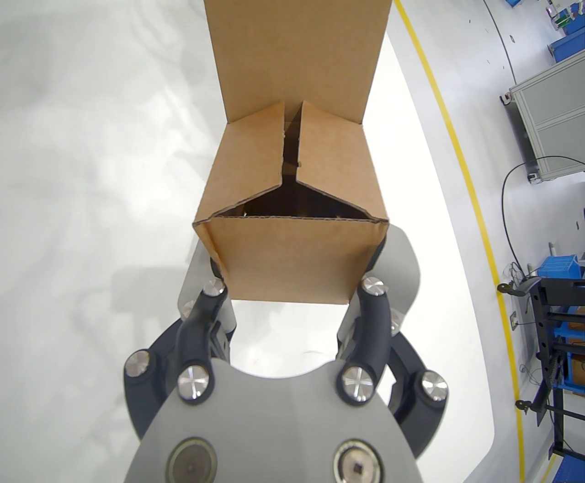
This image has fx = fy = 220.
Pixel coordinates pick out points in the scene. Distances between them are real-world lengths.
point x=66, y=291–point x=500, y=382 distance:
2.363 meters
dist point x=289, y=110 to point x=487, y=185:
2.221 meters
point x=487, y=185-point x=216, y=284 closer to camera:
point x=216, y=284
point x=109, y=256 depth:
0.184 meters
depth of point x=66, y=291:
0.171 meters
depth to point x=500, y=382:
1.395 meters
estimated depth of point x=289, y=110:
0.109 meters
